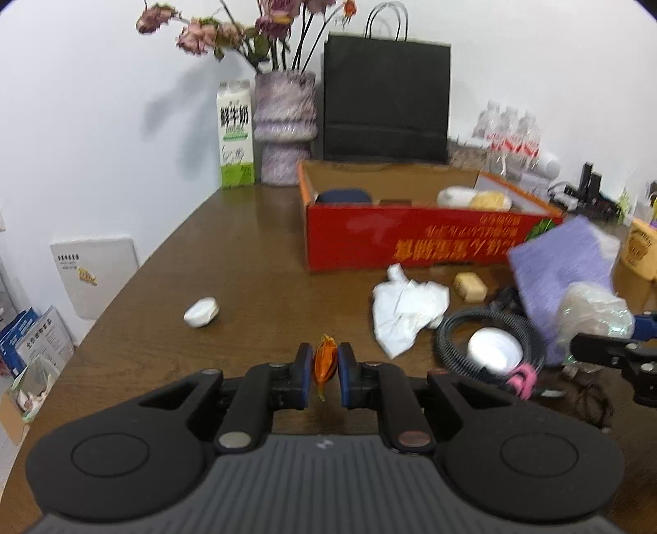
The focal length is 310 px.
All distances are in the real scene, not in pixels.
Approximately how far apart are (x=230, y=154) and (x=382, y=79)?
349 mm

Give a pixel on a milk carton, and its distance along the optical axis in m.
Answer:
[235, 136], 0.573 m

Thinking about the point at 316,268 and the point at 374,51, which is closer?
the point at 316,268

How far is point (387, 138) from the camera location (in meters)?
0.567

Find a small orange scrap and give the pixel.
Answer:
(324, 366)

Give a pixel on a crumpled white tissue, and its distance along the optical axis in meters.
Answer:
(406, 311), 0.226 meters

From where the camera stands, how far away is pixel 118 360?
19.5cm

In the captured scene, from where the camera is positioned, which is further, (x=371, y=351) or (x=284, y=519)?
(x=371, y=351)

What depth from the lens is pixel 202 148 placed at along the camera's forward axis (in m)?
0.675

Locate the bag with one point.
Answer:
(591, 311)

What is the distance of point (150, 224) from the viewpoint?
77.3 cm

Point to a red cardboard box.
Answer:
[410,242]

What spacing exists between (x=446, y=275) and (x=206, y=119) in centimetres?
65.4

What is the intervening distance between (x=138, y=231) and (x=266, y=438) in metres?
0.917

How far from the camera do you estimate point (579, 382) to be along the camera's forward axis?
0.167 m

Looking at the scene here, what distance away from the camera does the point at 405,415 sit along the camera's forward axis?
0.228ft

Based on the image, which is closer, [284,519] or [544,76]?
[284,519]

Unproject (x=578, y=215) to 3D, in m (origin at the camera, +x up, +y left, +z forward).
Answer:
(0.152, -0.635, 0.565)

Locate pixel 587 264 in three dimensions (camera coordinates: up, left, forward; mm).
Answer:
(10, -237, 202)

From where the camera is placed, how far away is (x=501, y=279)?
0.300 metres

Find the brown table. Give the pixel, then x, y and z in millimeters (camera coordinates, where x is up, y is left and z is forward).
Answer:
[246, 263], at (13, 87, 328)

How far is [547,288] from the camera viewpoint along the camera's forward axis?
22.5 centimetres

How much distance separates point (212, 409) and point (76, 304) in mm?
1269
